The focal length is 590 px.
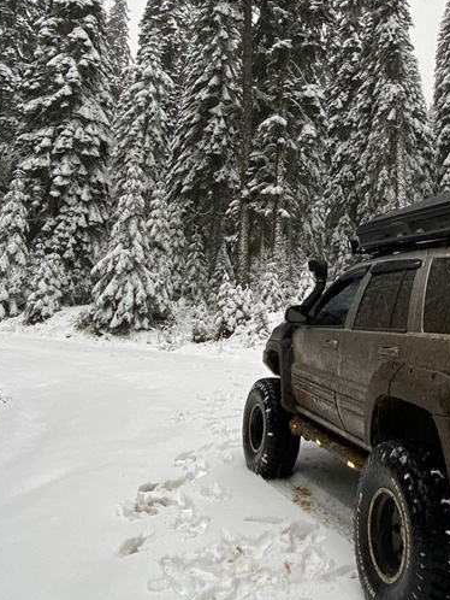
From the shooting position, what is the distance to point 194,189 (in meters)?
19.6

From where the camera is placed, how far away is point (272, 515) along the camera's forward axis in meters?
4.78

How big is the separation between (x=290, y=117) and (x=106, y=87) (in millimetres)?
7606

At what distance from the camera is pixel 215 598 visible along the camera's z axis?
362 centimetres

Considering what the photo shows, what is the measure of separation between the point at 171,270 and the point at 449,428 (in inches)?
747

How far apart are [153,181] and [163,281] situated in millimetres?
3879

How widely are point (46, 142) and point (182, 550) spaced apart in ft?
61.8

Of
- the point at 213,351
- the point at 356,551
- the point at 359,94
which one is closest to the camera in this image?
the point at 356,551

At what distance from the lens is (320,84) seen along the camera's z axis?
21.4 metres

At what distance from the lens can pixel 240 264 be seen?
17143mm

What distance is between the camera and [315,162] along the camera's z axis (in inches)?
772

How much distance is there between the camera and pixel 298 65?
58.7 feet

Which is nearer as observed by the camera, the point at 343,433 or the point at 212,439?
the point at 343,433

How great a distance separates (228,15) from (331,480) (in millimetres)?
16229

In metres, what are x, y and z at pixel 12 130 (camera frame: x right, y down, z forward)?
(-8.99, -7.56, 26.51)

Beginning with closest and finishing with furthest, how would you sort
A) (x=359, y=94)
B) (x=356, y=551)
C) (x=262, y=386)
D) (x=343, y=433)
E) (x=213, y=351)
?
(x=356, y=551)
(x=343, y=433)
(x=262, y=386)
(x=213, y=351)
(x=359, y=94)

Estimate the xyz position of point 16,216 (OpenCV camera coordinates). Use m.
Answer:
(-6.65, -2.98, 20.60)

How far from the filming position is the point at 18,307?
20.6 meters

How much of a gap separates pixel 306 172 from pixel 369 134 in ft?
17.3

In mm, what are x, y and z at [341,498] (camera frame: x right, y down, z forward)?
(1003, 1579, 5174)

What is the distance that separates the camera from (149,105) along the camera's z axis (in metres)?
21.3

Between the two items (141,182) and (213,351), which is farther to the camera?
(141,182)
